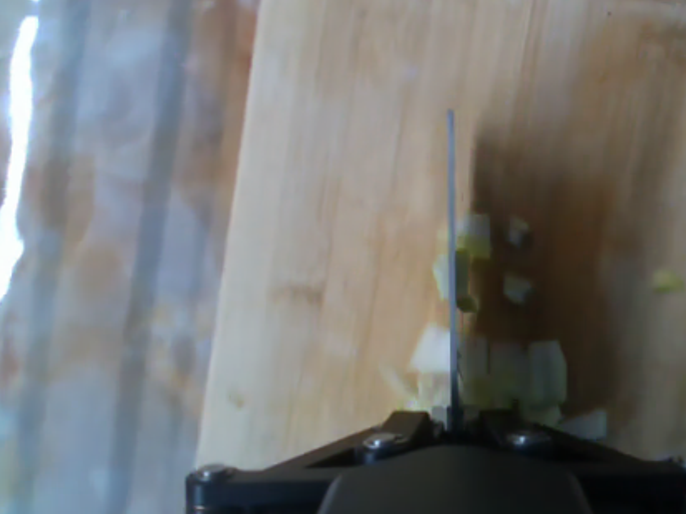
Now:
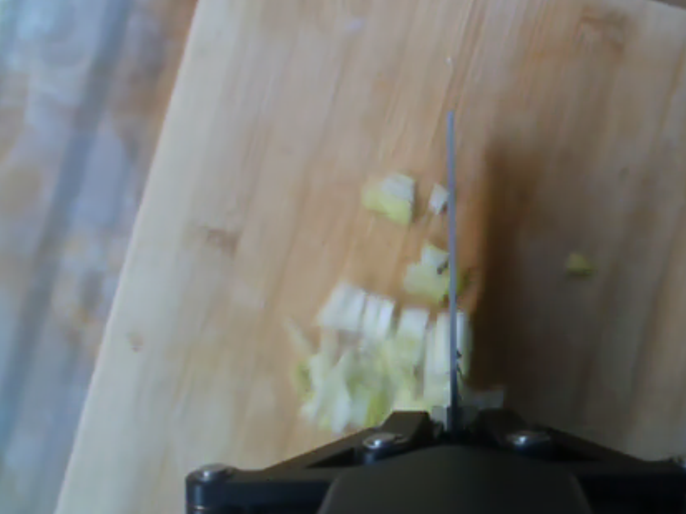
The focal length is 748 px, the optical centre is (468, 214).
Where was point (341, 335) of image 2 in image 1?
[436, 375]
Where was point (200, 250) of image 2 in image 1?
[286, 311]
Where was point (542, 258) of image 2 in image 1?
[626, 281]
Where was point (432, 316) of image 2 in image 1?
[524, 348]
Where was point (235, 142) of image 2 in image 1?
[306, 201]
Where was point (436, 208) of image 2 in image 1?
[515, 241]
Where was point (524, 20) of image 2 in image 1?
[582, 42]
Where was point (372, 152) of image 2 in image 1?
[443, 195]
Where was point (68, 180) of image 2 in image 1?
[147, 254]
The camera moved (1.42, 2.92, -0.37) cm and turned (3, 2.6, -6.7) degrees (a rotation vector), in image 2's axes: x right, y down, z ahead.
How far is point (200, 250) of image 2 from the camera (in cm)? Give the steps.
Same point in image 1: (286, 311)
Lens distortion: small
Without the rotation = (286, 311) rotated by (-3, -2.6, 6.7) degrees = (236, 328)
Parallax in y = 328 - 250 = 78 px
Pixels from centre = 328 - 214 = 114 px
Depth = (focal length * move down - pixels from centre * move ahead) / parallax = (748 * 2.92 - 114 * (-0.37)) / 78 = (2184.16 - (-42.18)) / 78 = 2226.34 / 78 = 28.5 cm
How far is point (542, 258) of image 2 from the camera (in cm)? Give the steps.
Same point in image 1: (626, 281)
Lens distortion: small
Without the rotation = (626, 281) rotated by (-3, -2.6, 6.7) degrees = (581, 336)
Parallax in y = 336 - 258 = 78 px
Pixels from centre = 336 - 214 = 122 px
Depth = (focal length * move down - pixels from centre * move ahead) / parallax = (748 * 2.92 - 122 * (-0.37)) / 78 = (2184.16 - (-45.14)) / 78 = 2229.3 / 78 = 28.6 cm
